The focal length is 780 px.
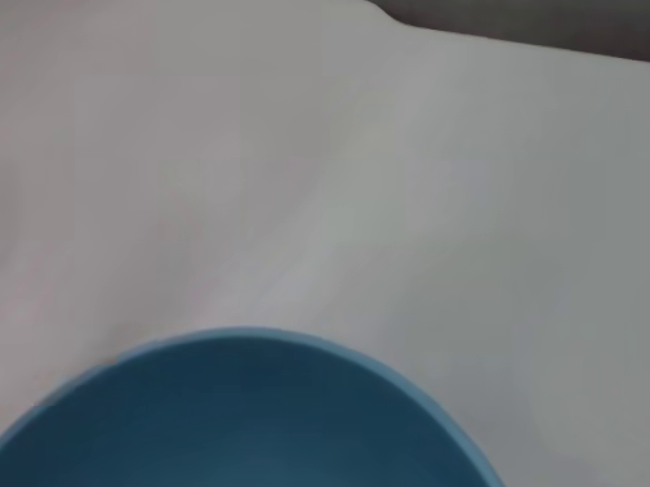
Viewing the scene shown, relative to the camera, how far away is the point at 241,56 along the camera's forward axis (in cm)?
54.1

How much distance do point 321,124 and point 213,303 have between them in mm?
145

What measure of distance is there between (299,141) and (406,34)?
0.124 meters

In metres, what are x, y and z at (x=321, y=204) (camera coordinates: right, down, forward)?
(-0.002, -0.021, 0.414)

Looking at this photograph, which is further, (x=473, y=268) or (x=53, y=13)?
(x=53, y=13)

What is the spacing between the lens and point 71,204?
0.454m

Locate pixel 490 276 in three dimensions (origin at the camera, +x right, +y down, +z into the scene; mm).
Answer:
(75, 15, 356)

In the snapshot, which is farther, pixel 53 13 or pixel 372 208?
pixel 53 13

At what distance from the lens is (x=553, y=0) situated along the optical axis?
48.7 cm

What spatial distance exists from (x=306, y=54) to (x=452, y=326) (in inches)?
10.16

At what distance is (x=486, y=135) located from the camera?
43.0 centimetres

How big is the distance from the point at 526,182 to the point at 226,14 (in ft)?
0.977

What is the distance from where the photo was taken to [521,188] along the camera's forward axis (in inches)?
15.52

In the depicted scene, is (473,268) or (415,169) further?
(415,169)

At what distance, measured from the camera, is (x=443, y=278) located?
0.360 metres

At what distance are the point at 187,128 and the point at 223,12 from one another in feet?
0.476

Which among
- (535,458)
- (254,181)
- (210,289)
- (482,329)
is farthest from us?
(254,181)

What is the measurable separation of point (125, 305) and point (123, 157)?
12.8cm

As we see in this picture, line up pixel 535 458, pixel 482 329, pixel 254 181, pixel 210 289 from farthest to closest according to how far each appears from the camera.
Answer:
pixel 254 181
pixel 210 289
pixel 482 329
pixel 535 458

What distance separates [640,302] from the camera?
0.331 metres

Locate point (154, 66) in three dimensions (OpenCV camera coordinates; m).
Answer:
(-0.121, -0.126, 0.553)

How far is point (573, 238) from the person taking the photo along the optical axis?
1.191 feet

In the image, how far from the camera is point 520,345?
32.6 cm
